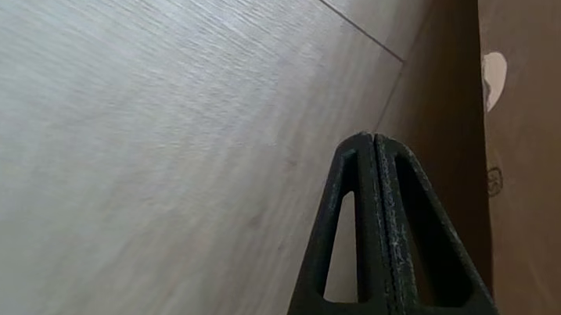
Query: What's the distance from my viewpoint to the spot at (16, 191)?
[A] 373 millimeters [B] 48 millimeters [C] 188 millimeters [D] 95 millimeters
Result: [C] 188 millimeters
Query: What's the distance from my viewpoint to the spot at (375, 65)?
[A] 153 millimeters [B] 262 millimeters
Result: [B] 262 millimeters
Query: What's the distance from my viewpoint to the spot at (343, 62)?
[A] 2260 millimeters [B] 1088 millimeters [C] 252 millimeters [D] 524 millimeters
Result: [C] 252 millimeters
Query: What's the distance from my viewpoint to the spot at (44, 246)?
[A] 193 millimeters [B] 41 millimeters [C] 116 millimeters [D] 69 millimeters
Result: [A] 193 millimeters
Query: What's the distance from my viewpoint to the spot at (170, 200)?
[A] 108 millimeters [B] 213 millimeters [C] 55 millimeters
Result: [B] 213 millimeters
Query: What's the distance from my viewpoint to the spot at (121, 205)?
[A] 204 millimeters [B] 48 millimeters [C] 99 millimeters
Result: [A] 204 millimeters
